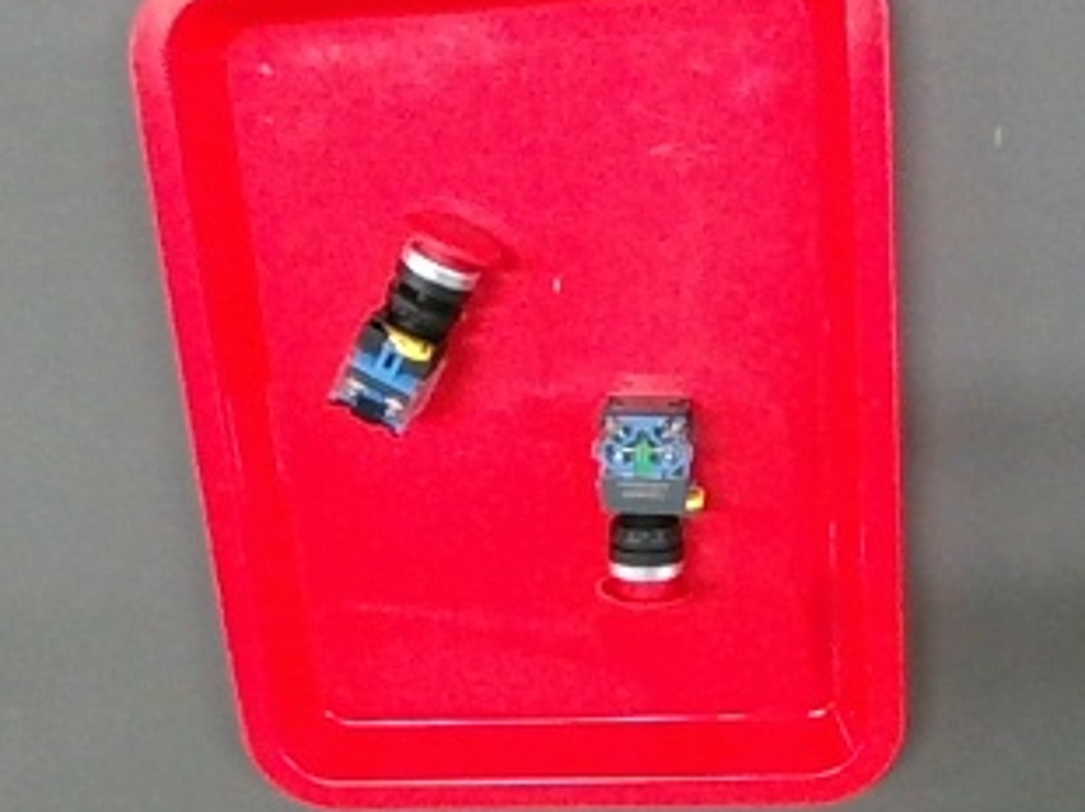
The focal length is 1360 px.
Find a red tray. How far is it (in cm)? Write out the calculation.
Position in the image: (638, 103)
Edge pixels: (182, 375), (892, 353)
Span in pixels = sqrt((892 - 182)**2 + (375 - 353)**2) = 710 px
Physical span ~ 26.6 cm
Distance from the camera = focal length * physical span / span in pixels = 1360 * 26.6 / 710 = 51.0 cm
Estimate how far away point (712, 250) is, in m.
0.51
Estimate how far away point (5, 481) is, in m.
0.56
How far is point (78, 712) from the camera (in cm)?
58.7
